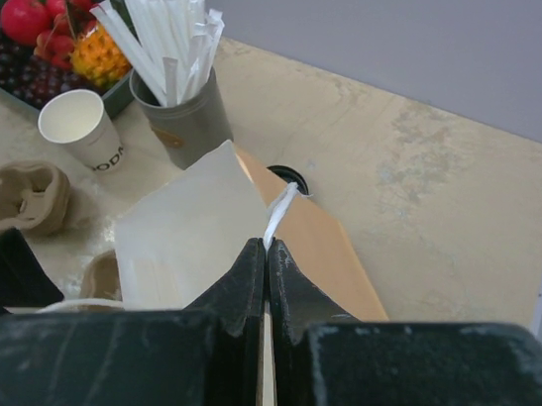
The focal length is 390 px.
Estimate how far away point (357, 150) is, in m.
0.59
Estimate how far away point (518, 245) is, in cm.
51.4
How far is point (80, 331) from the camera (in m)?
0.03
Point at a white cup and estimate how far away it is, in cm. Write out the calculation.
Position in the image: (75, 122)
Edges: (70, 152), (102, 104)
Size in pixels = sqrt((102 - 70)**2 + (152 - 104)**2) = 58 px
Physical size ~ 7.7 cm
Distance = focal length * physical size / size in pixels = 390 * 7.7 / 58 = 51.8 cm
